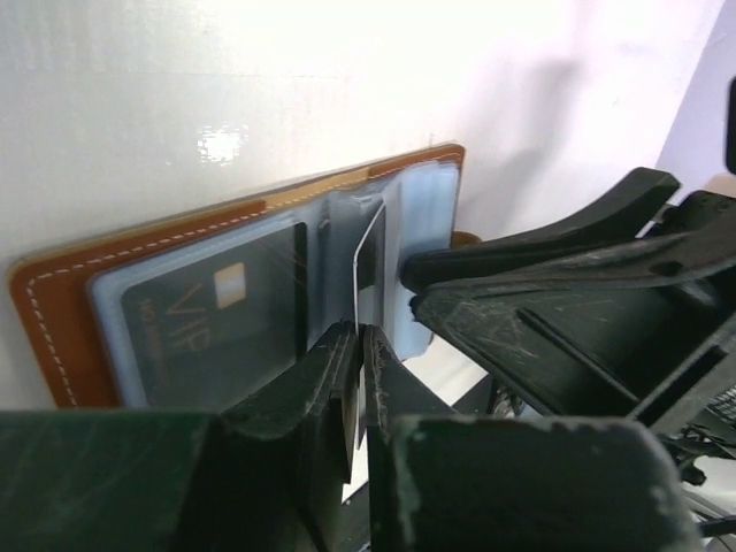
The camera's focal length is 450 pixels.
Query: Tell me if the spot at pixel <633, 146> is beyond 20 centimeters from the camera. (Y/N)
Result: Y
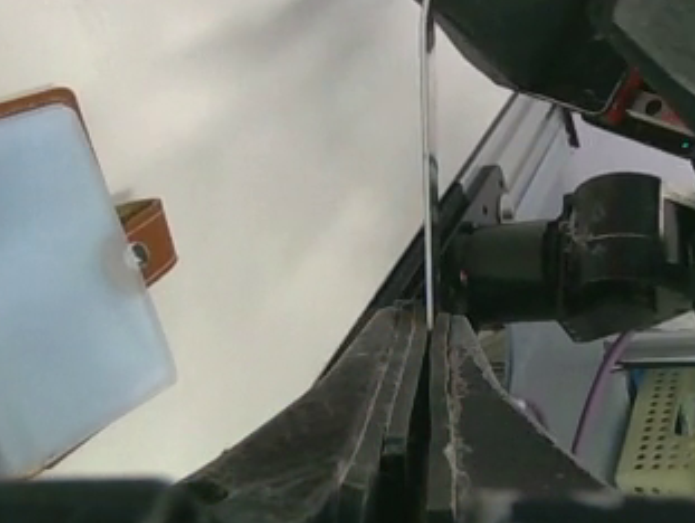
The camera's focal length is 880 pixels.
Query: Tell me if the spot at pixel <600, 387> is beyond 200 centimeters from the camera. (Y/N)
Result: N
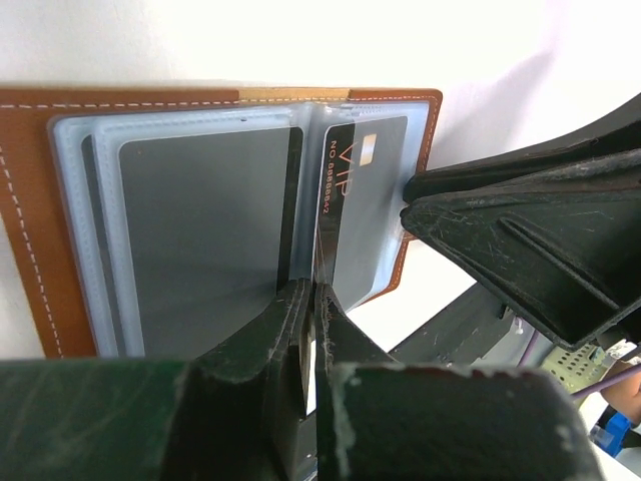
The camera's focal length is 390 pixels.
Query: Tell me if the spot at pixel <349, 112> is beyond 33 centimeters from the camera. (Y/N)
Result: N
